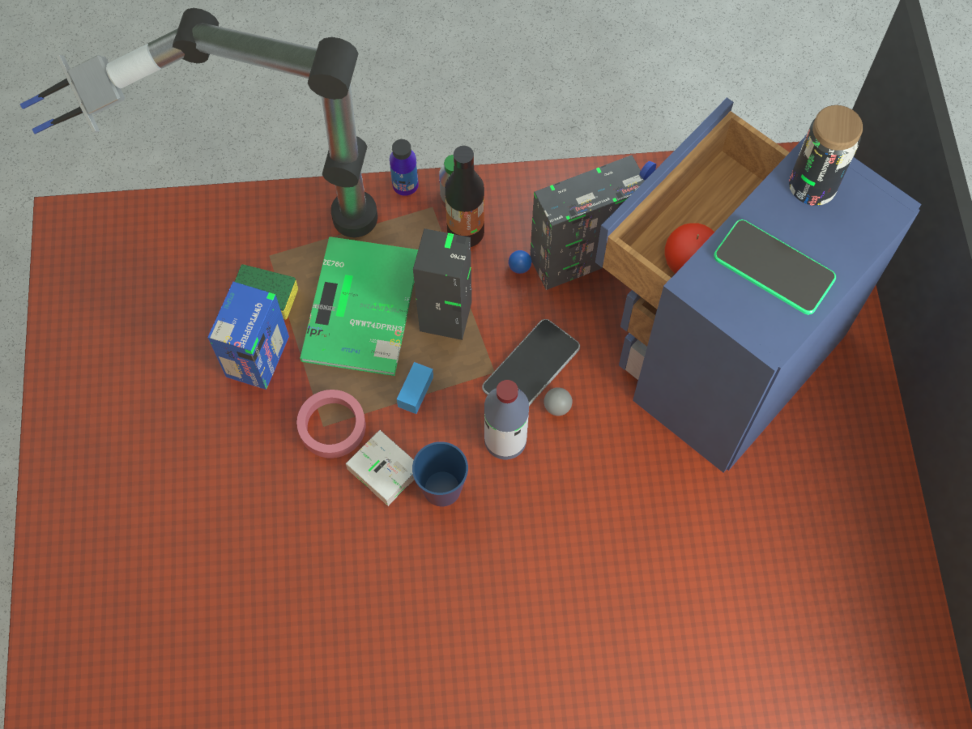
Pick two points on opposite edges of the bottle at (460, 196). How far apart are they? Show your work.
Real size: about 5.8 cm
Opposite edges: (445, 196), (483, 196)
Size in the image = 483 - 445 = 38 px
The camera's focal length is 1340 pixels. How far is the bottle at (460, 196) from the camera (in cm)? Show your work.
Depth = focal length * real size / size in the image = 1340 * 5.8 / 38 = 204.5 cm
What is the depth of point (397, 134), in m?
3.326
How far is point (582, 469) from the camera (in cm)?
200.5
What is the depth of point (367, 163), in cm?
329.3
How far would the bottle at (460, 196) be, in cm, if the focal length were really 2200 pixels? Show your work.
Depth = focal length * real size / size in the image = 2200 * 5.8 / 38 = 335.8 cm
